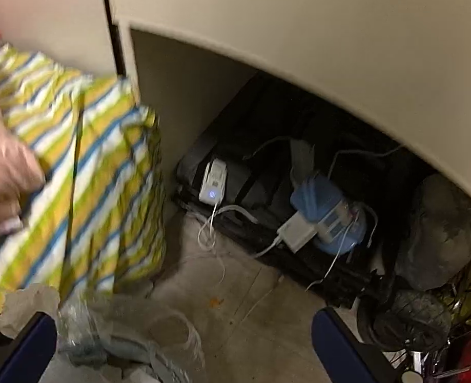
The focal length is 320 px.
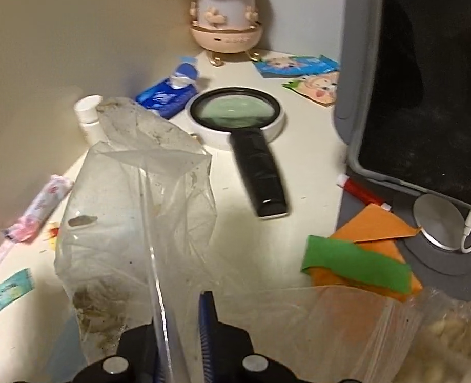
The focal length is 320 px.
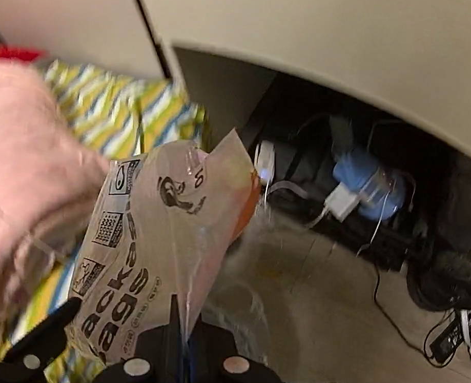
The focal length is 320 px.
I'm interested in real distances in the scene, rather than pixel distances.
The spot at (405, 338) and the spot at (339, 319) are 213 mm apart.
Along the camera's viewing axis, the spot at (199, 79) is 534 mm out.
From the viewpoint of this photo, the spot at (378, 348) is 698 mm away.
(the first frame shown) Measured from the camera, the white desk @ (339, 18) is 207 mm away.
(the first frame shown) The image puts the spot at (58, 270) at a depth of 347 mm.
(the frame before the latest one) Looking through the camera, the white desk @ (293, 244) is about 247 mm away.
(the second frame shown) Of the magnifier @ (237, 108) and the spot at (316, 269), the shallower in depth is the spot at (316, 269).
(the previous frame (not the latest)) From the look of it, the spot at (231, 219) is 264 mm from the camera.
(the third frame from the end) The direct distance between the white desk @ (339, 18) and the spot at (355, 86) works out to 62 mm.
